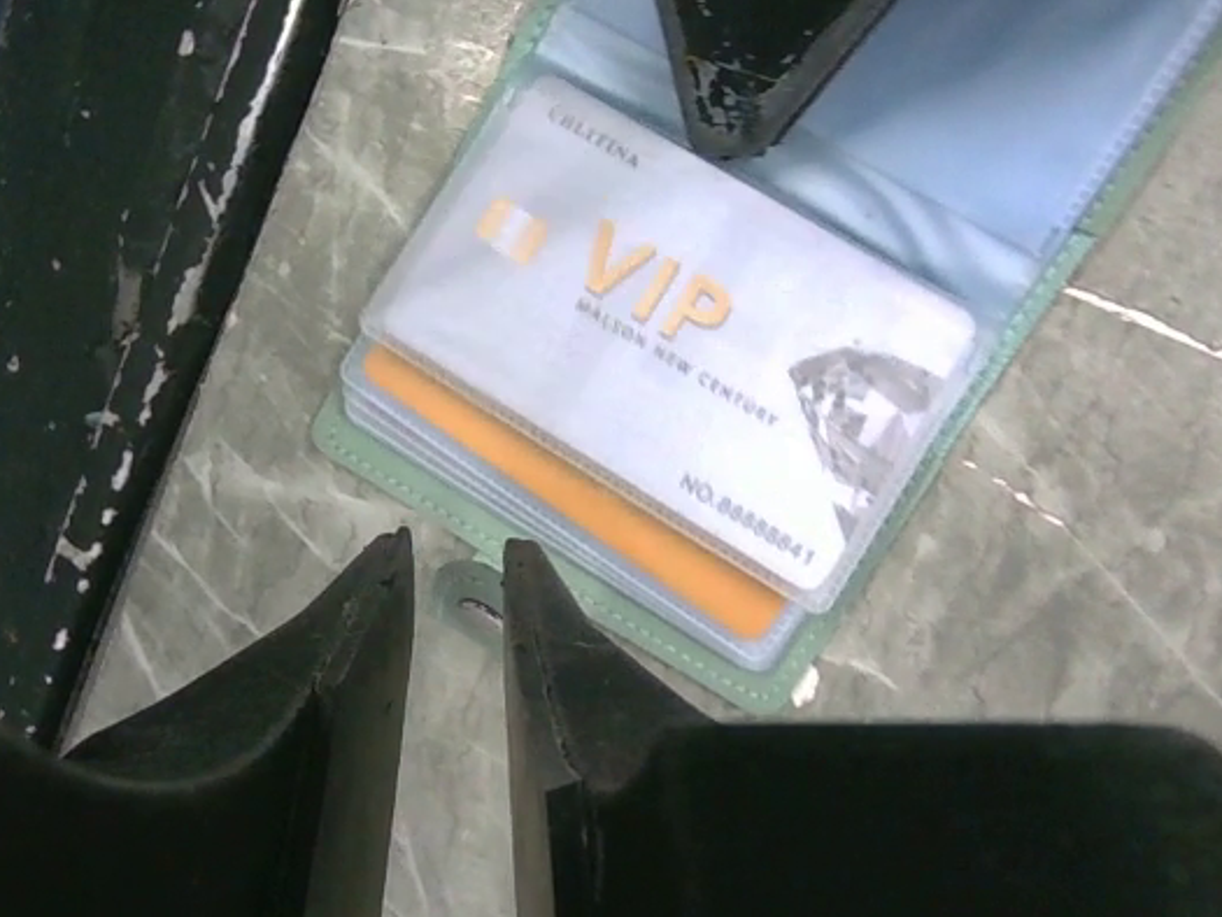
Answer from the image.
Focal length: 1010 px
How long is the pale credit card from one end to the other? No need to be exact.
4 in.
need width of the pale credit card
No need to be exact.
2 in.
